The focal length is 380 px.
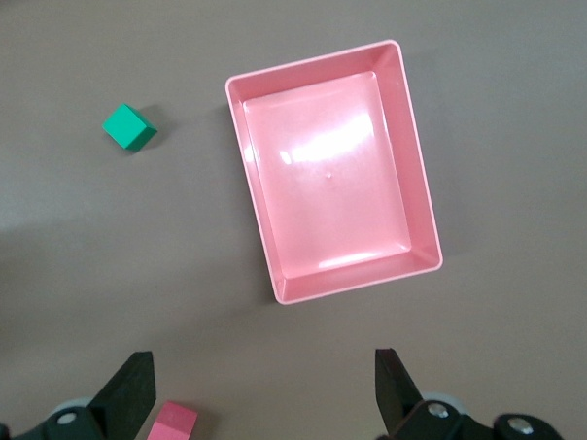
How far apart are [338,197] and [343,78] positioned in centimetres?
19.1

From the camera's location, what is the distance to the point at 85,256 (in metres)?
0.622

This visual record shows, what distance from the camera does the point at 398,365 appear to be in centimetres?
13.1

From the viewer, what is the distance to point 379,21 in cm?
59.1

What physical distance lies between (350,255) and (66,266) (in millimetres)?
476

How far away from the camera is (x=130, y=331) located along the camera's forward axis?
0.636 meters

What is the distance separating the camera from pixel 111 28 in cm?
58.6

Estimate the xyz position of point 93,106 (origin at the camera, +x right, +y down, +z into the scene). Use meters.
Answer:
(-0.322, -0.183, 0.598)

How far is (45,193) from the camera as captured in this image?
0.610m

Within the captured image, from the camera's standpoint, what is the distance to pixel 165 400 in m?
0.650

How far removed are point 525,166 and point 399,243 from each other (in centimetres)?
24.1

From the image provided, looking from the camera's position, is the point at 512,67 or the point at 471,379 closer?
the point at 512,67

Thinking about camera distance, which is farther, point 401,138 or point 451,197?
point 451,197

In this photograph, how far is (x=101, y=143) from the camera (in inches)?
23.78

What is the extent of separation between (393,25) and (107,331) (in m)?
0.690

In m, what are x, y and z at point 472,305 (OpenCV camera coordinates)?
(0.306, 0.146, 0.641)

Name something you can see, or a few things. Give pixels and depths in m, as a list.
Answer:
- green cube (128,128): 0.554 m
- bin (419,193): 0.554 m
